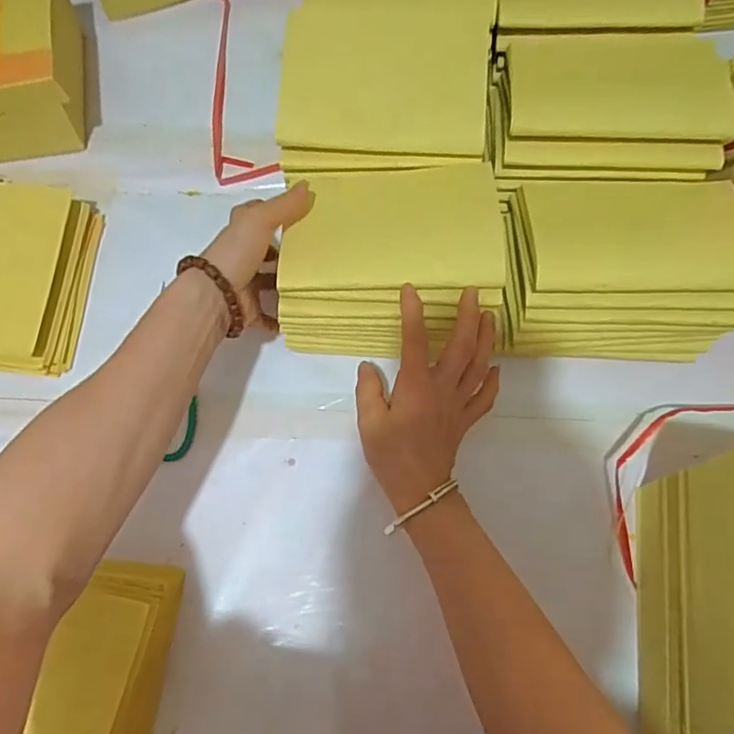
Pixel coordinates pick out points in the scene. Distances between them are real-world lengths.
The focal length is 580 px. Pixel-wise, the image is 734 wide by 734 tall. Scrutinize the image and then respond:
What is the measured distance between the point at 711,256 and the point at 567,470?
0.616 feet

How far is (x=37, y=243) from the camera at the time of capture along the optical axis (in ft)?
1.59

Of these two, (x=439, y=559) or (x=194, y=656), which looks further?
(x=194, y=656)

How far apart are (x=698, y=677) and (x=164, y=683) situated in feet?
1.15

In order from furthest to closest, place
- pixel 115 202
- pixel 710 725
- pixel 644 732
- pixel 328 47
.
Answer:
pixel 115 202 → pixel 328 47 → pixel 644 732 → pixel 710 725

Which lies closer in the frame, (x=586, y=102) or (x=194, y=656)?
(x=194, y=656)

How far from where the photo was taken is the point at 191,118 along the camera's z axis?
0.59 meters

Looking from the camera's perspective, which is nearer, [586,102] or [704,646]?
[704,646]

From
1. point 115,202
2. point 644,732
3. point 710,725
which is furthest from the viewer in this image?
point 115,202

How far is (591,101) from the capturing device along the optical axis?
47.8cm

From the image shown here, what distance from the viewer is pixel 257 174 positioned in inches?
22.32

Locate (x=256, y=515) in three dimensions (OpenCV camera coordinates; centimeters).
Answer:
(-8.8, 11.9, 46.1)

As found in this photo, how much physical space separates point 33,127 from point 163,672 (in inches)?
19.43

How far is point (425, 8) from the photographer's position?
44.6 cm

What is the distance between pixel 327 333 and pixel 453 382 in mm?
120

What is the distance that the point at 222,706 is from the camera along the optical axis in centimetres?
41.1

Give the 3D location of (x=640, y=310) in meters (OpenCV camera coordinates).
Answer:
(0.195, -0.041, 0.412)

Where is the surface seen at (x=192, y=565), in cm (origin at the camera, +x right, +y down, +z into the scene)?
(-13.5, 15.3, 44.6)

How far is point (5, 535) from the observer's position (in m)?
0.27

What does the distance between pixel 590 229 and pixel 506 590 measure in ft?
0.86

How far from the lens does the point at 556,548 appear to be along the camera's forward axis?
44.7 centimetres

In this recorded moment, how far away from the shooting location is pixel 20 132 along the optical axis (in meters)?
0.55

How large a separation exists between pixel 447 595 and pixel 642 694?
182 millimetres
